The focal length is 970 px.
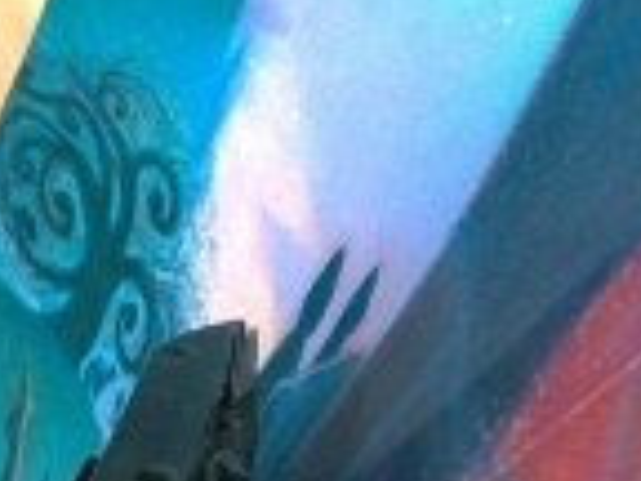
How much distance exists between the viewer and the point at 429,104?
0.113 m

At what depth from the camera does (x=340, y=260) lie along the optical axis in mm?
120

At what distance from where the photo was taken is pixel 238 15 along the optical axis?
0.146 m

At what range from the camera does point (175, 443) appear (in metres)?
0.079

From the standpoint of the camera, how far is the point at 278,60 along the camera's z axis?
139 mm

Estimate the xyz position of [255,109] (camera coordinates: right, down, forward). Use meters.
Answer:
(-0.009, -0.019, 0.142)

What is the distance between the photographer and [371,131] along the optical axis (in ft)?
0.398

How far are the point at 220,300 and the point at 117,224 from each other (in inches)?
1.41

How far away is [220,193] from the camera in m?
0.148

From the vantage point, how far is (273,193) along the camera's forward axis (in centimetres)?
13.7

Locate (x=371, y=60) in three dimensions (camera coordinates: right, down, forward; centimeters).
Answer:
(0.6, -2.2, 12.3)

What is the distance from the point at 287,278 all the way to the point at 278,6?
1.52 inches

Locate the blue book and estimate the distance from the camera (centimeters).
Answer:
(398, 73), 11.9 centimeters

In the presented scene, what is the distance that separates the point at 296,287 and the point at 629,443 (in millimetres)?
65
